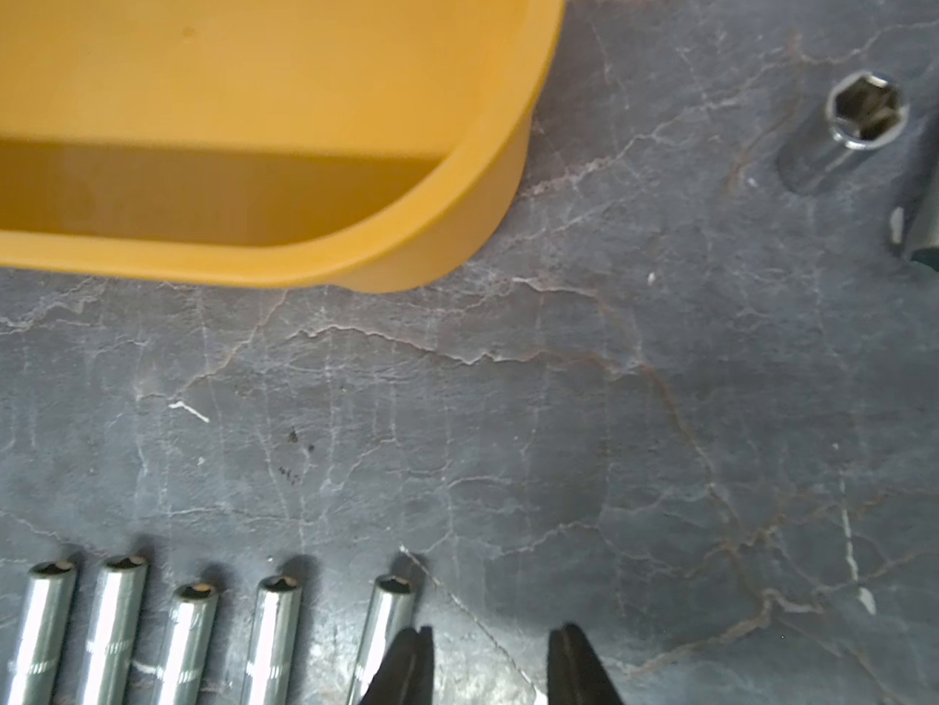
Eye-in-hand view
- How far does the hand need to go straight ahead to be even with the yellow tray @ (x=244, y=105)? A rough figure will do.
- About 4 in.
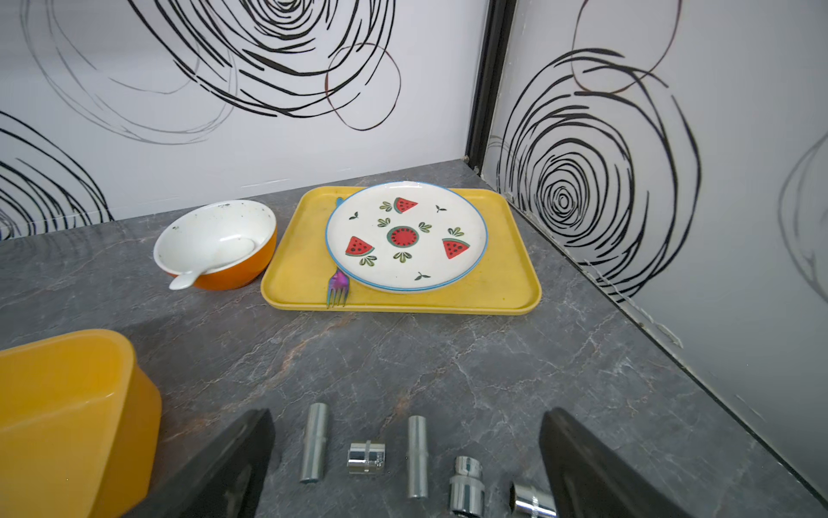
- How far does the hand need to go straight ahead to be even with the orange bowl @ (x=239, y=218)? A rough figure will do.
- About 11 in.
